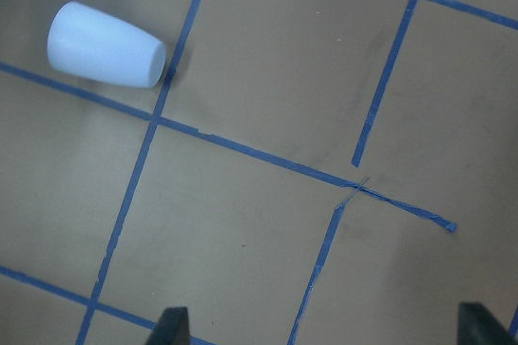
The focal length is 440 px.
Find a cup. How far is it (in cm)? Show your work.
Location: (92, 45)
Edges: (96, 80), (116, 18)
Size in the image = √((116 − 96)² + (80 − 18)²) = 65 px
True size ≈ 7.2 cm
Depth = focal length × true size / size in the image = 440 × 7.2 / 65 = 48.7 cm
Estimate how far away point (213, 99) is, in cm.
52.8
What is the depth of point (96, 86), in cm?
53.5
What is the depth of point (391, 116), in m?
0.517
